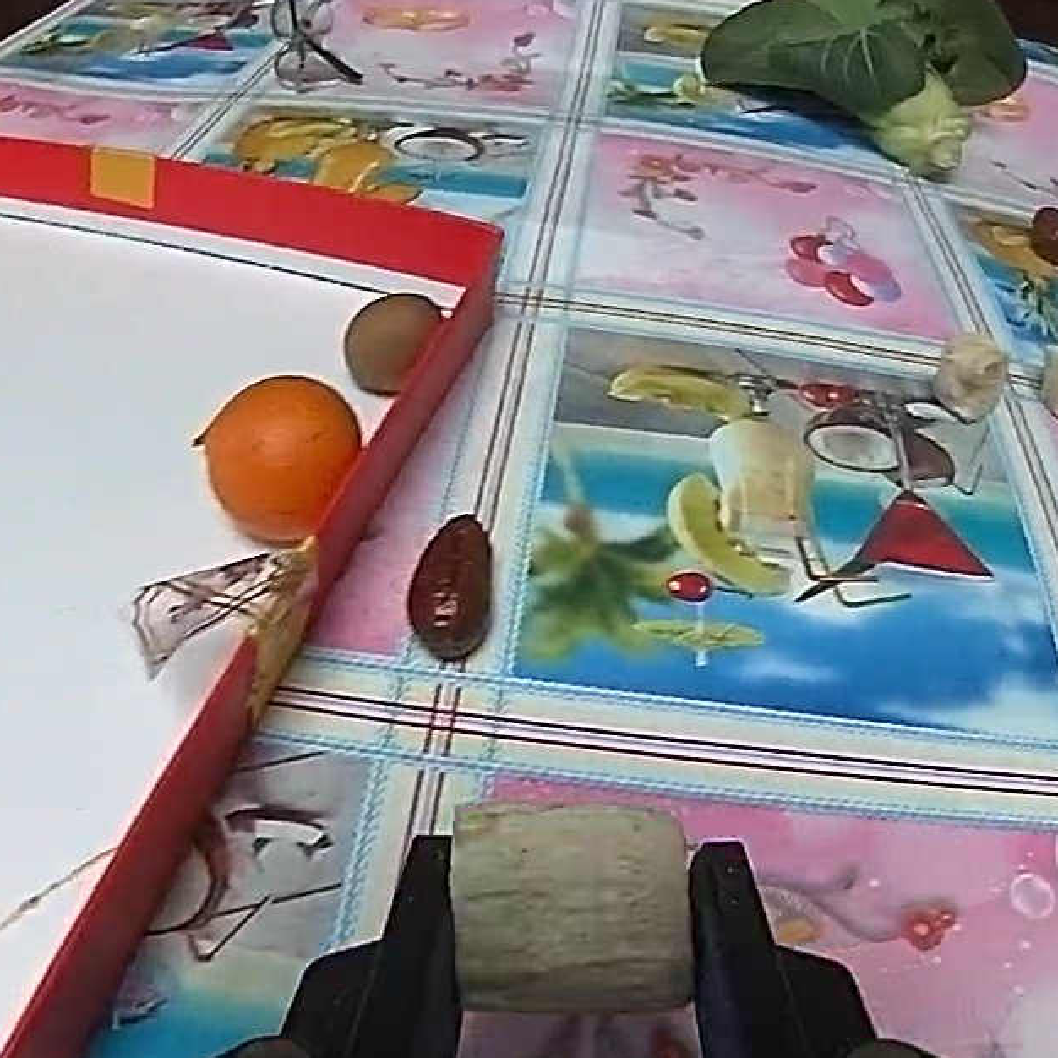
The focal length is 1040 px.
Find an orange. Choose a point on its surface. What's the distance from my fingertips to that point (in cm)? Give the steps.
Where the fingertips would meet: at (575, 872), depth ≈ 13.1 cm
Orange: at (284, 443), depth ≈ 18.7 cm
Forward = object depth − fingertip depth = 18.7 − 13.1 = 5.6 cm
Right of the fingertips ≈ -5.4 cm
Down from the fingertips ≈ -6.4 cm
Straight-line distance = √(forward² + right² + down²) = √(5.6² + (-5.4)² + (-6.4)²) = 10.1 cm
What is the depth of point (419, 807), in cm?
17.3
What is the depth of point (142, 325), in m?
0.247
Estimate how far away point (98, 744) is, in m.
0.165
